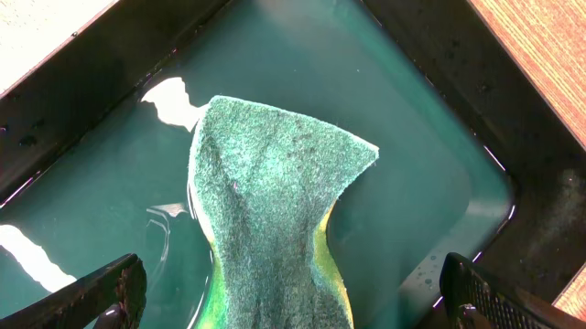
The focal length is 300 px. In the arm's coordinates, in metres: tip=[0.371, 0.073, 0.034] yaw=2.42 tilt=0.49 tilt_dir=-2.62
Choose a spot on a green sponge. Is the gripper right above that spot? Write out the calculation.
Green sponge: at (274, 210)
Going straight down, the gripper lands at: (283, 256)
Error right in the picture ≈ -0.003 m
Error up in the picture ≈ 0.017 m
Picture right, in the arm's axes = (cos(yaw), sin(yaw)) = (cos(2.42), sin(2.42)) = (-0.751, 0.661)
Picture up, in the arm's axes = (-sin(yaw), cos(yaw)) = (-0.661, -0.751)
Move = error right × picture right + error up × picture up = -0.003 × (-0.751, 0.661) + 0.017 × (-0.661, -0.751) = (-0.009, -0.015) m
Goal = tip + move = (0.371, 0.073) + (-0.009, -0.015) = (0.362, 0.058) m
Length of the move = √((-0.009)² + (-0.015)²) = 0.017 m
Lined up (within 0.02 m)? 0.017 < 0.02, so yes
